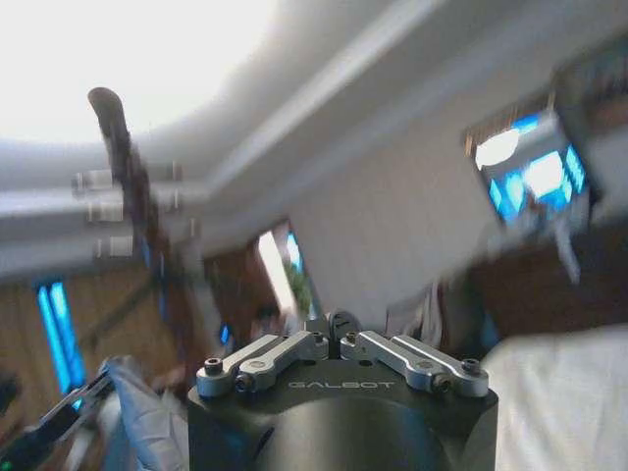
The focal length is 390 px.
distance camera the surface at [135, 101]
241 cm.

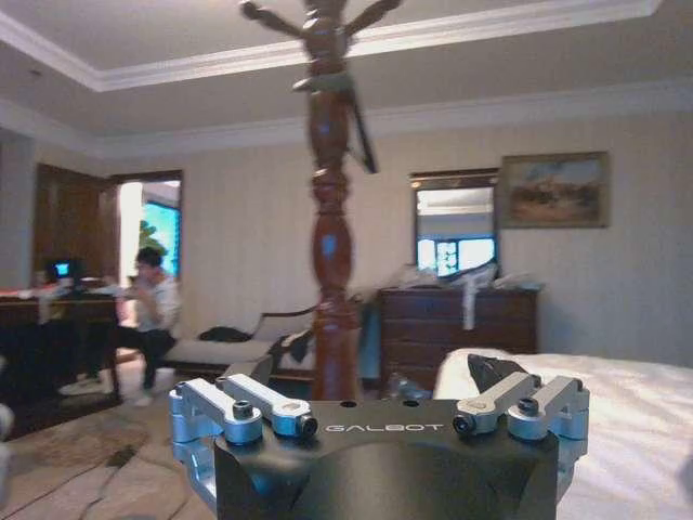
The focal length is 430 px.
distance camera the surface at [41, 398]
273 cm.

